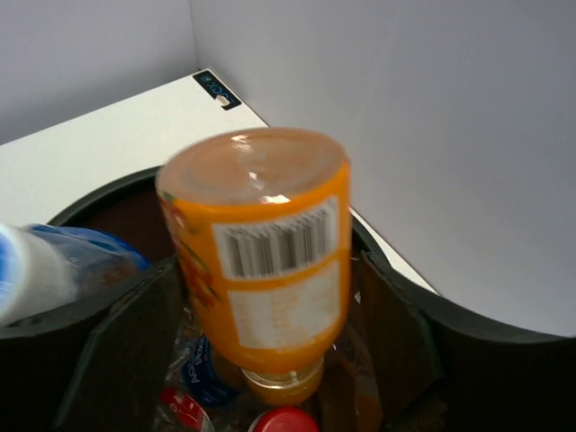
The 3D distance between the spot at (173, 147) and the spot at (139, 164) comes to 5.6 cm.
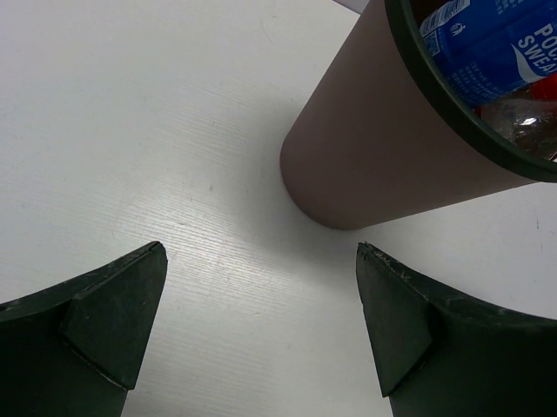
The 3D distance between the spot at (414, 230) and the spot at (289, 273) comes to 19.0 cm.
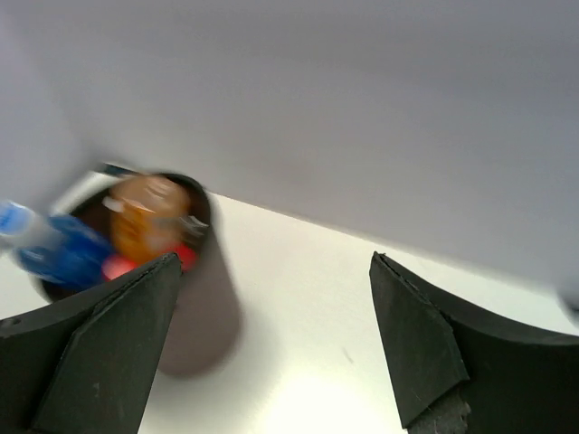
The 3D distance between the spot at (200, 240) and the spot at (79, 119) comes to 62.9 cm.
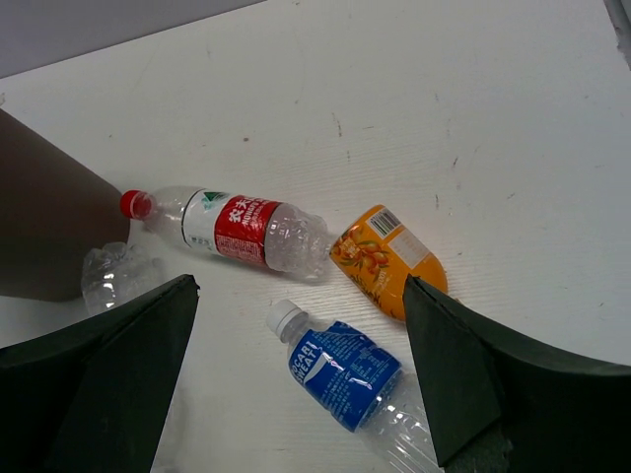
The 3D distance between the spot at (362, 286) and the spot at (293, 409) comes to 13.2 cm.
